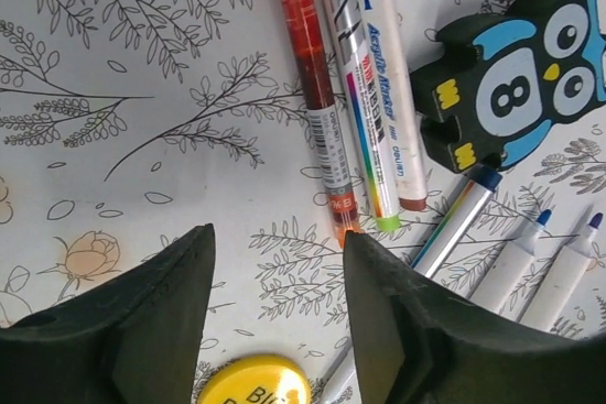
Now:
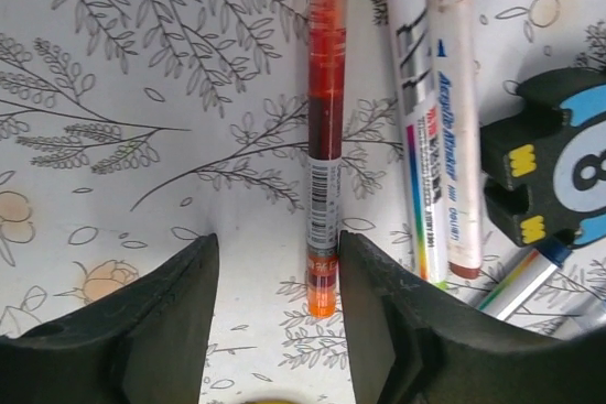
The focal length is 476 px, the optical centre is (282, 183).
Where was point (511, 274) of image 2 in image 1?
[454, 206]
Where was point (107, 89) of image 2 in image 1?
[71, 65]
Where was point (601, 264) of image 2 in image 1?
[528, 189]
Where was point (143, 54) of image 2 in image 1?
[103, 28]
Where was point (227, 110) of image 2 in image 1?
[185, 75]
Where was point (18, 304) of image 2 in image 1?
[2, 286]
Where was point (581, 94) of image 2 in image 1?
[488, 31]
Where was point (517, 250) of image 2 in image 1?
[455, 180]
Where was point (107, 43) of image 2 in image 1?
[68, 20]
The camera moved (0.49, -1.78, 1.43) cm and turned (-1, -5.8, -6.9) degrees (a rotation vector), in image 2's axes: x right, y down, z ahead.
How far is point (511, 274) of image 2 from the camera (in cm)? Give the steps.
In image 1: (454, 206)
Lens distortion: small
With the camera's turn undone = (454, 206) rotated by (1, 5.8, 6.9) degrees = (507, 223)
Shift in y = 223 - 274 = -51 px
Pixels from centre = 223 - 183 = 40 px
Depth = (focal length · move down - pixels from centre · move ahead) / shift = (476 · (-1.78) - 40 · 1.43) / (-51) = (-847.28 - 57.2) / (-51) = -904.48 / (-51) = 17.7 cm
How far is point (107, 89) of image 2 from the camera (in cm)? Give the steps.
In image 1: (71, 65)
Lens distortion: small
With the camera's turn undone = (71, 65) rotated by (1, 5.8, 6.9) degrees = (141, 40)
Shift in y = 40 - 89 = -49 px
Pixels from centre = 40 - 183 = -143 px
Depth = (focal length · move down - pixels from centre · move ahead) / shift = (476 · (-1.78) - (-143) · 1.43) / (-49) = (-847.28 - (-204.49)) / (-49) = -642.79 / (-49) = 13.1 cm
